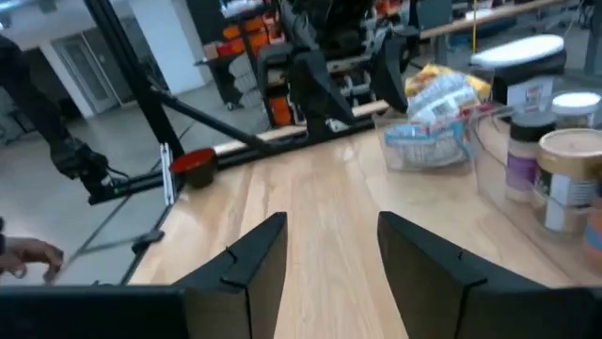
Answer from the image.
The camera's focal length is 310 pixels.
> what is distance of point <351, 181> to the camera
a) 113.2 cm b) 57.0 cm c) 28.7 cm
b
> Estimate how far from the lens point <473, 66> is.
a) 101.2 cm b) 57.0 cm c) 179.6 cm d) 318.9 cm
c
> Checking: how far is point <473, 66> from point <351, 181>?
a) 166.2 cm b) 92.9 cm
a
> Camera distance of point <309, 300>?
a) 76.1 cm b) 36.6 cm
b
